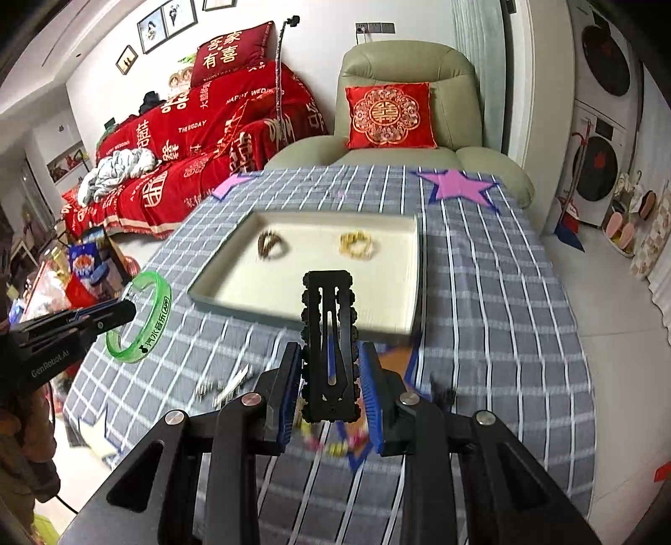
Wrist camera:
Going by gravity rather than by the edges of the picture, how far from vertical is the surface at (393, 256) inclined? 89°
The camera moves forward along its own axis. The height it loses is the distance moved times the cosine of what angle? 46°
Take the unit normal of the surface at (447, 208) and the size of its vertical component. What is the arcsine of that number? 90°
